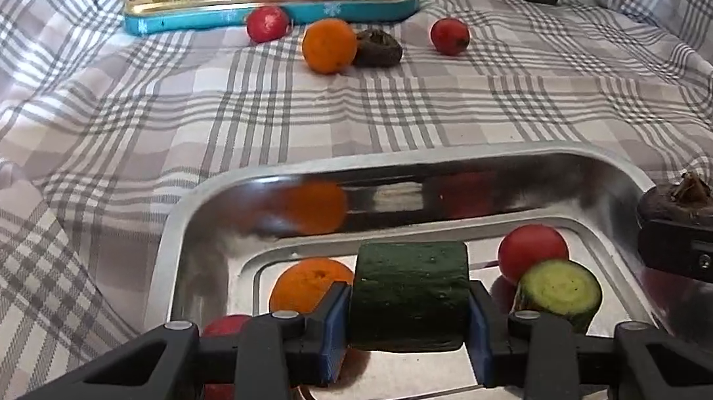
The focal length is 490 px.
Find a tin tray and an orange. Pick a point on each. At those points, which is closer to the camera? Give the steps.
Tin tray: pixel (227, 240), depth ≈ 22.6 cm
Orange: pixel (329, 42), depth ≈ 34.4 cm
Depths: 22.6 < 34.4
Answer: tin tray
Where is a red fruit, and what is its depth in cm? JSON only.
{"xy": [450, 36], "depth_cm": 40.2}
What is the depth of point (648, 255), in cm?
17.3
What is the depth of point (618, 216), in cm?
25.5
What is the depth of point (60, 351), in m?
0.126
